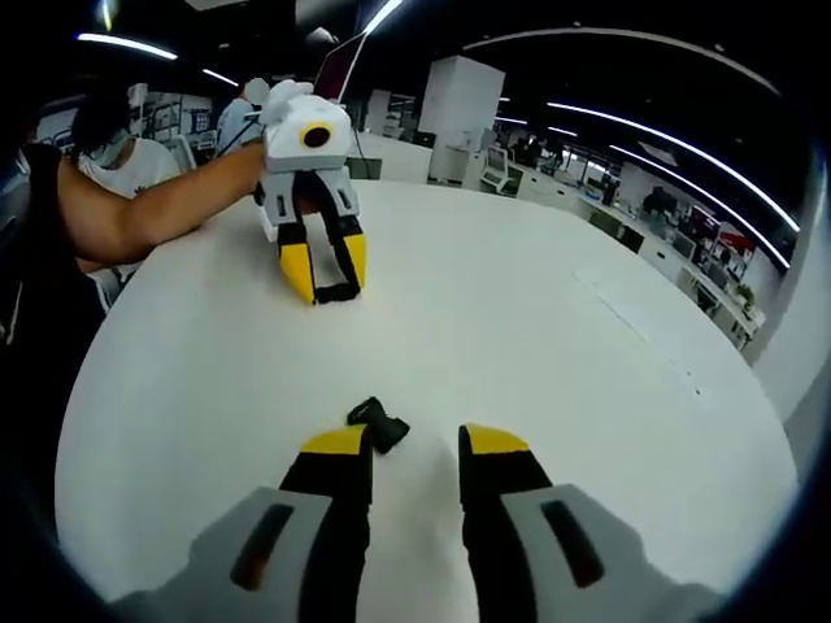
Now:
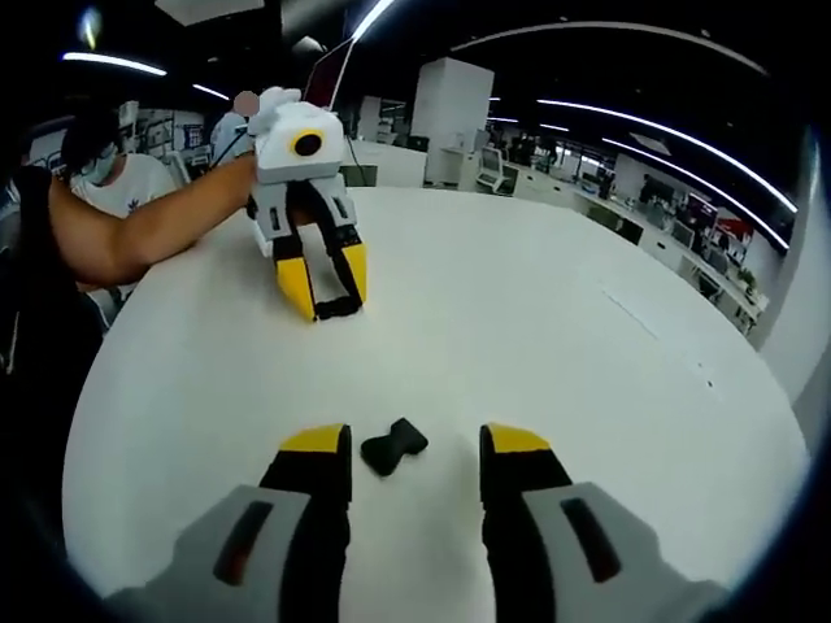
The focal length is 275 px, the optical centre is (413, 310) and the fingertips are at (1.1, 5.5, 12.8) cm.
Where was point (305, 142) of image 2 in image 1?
[314, 134]
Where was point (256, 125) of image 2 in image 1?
[268, 116]
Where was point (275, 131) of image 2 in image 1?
[286, 123]
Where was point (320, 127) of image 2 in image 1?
[329, 121]
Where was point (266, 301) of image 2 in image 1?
[269, 284]
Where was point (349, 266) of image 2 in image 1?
[350, 255]
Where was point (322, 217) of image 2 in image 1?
[326, 207]
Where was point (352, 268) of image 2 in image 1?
[352, 256]
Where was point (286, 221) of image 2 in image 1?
[292, 208]
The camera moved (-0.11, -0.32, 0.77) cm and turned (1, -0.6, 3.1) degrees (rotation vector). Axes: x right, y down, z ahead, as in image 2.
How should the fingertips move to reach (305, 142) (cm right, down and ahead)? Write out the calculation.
In image 1: (314, 134)
Lens distortion: too large to triangulate
Depth ≈ 17.7 cm
Right of the camera ≈ -8.6 cm
Down from the camera ≈ -13.5 cm
Offset = (right, down, depth) - fingertips = (-8.6, -13.5, 17.7) - (1.1, 5.5, 12.8) = (-9.7, -19.0, 4.9) cm
Between the fingers? no
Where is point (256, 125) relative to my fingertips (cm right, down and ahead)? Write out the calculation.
In image 1: (268, 116)
Lens distortion: too large to triangulate
Depth ≈ 16.5 cm
Right of the camera ≈ -13.4 cm
Down from the camera ≈ -15.8 cm
Offset = (right, down, depth) - fingertips = (-13.4, -15.8, 16.5) - (1.1, 5.5, 12.8) = (-14.5, -21.3, 3.7) cm
Between the fingers? no
